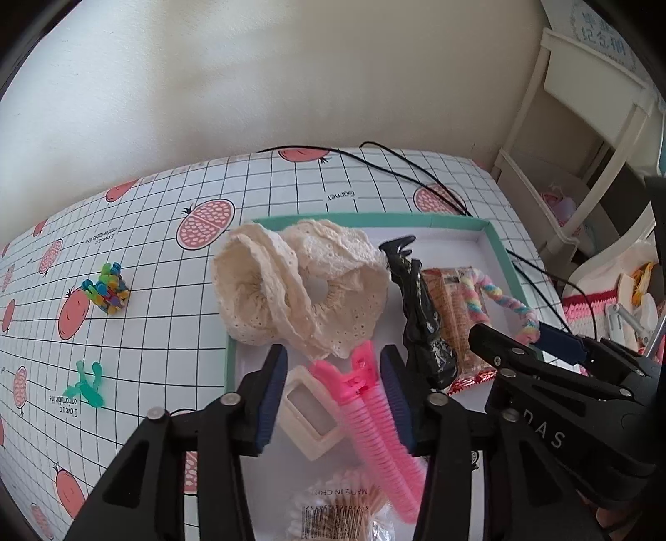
Question: Is the camera more than 10cm away from the point at (330, 424)?
Answer: Yep

Question: Estimate depth: the point at (454, 392). Use cm.
Answer: 16.2

Question: What's the range from the camera to the point at (244, 151)? Use cm.
Answer: 35.7

Question: So which is further, the point at (478, 100) or the point at (455, 264)?
Answer: point at (478, 100)

Question: What's the front-to-back distance from the point at (525, 443) to the point at (265, 388), relative to the camera? Use cm.
Answer: 3.5

Question: Distance of the point at (265, 388) relative to the point at (525, 443)? Use cm.
Answer: 8.8

